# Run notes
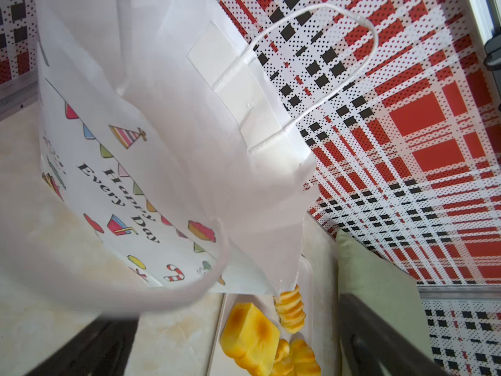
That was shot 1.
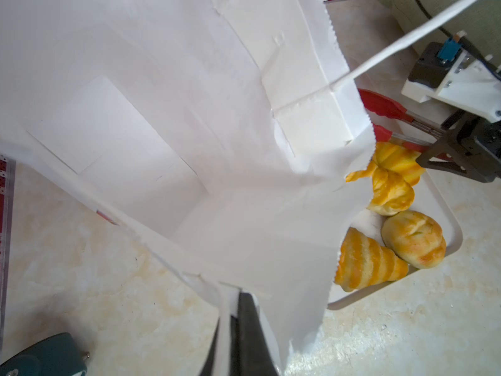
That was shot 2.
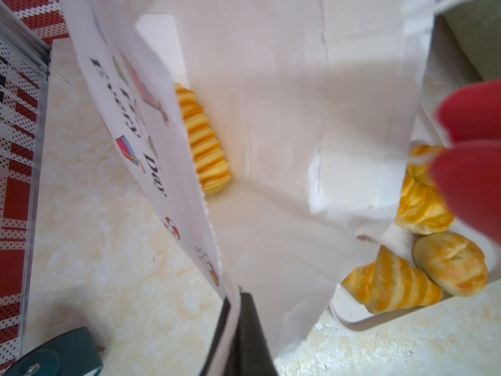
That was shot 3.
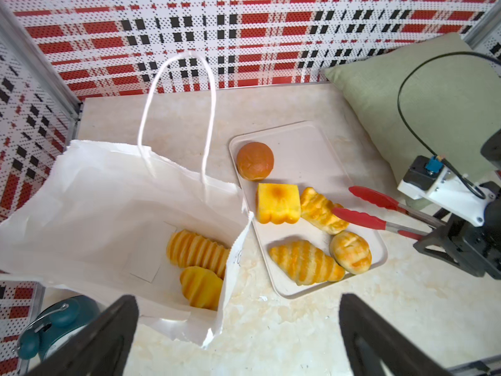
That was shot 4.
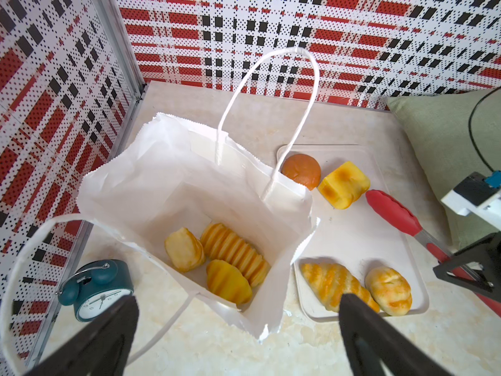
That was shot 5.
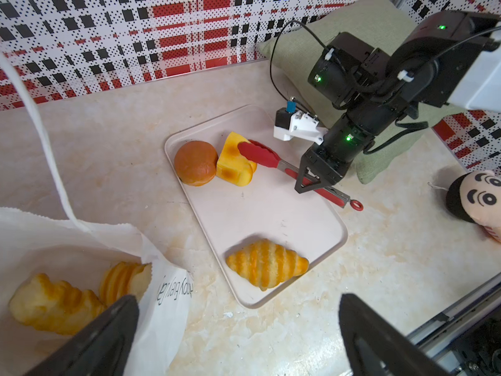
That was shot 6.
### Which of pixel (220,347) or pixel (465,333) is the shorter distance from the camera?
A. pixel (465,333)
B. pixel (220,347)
B

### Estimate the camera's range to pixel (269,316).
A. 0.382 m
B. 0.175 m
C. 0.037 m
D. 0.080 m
A

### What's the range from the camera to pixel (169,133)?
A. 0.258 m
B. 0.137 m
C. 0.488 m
C

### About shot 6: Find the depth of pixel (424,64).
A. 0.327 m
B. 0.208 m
B

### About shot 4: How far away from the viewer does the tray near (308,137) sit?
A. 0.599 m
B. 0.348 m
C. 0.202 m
A

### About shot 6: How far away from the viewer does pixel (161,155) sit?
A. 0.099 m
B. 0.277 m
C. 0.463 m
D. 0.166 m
C

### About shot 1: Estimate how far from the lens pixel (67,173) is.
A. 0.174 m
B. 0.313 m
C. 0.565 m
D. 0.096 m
A

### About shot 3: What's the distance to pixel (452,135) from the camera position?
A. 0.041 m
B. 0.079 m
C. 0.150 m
B

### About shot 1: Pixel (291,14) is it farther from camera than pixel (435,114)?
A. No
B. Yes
A

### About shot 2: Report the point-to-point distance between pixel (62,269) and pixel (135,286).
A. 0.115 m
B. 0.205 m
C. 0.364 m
A

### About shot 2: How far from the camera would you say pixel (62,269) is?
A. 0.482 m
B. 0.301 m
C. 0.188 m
B

